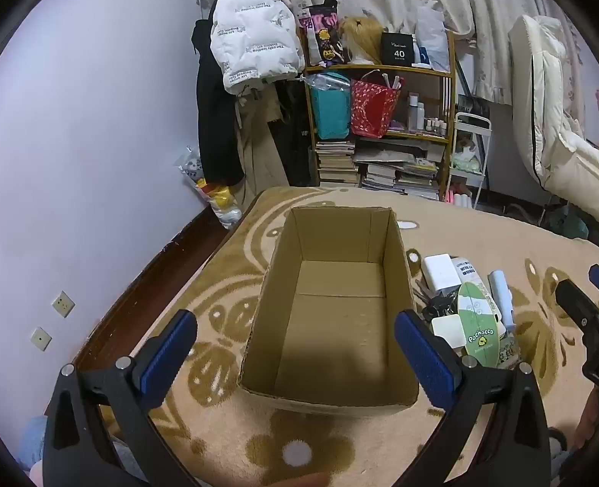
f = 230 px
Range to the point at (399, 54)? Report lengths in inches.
Close to 27.5 inches.

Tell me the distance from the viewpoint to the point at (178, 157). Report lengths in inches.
About 40.2 inches.

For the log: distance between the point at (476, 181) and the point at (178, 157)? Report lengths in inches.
Looks like 64.8 inches.

